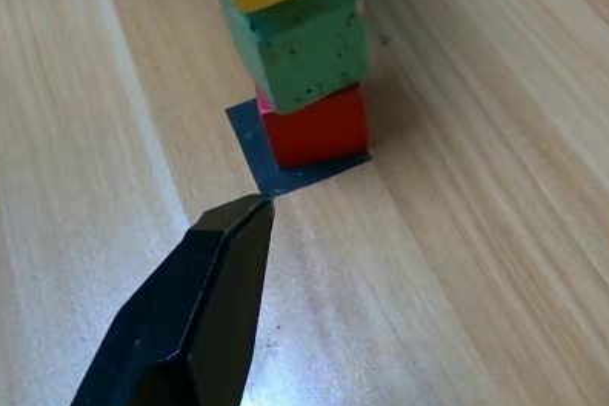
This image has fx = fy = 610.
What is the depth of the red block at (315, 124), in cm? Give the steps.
Real size ≈ 3.9 cm
Edge pixels: (266, 130), (366, 119)
Size in the image = √((366 − 266)² + (130 − 119)²) = 101 px
Depth = focal length × real size / size in the image = 610 × 3.9 / 101 = 23.6 cm
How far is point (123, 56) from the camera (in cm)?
29.2
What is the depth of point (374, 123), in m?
0.27
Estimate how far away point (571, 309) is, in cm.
22.0
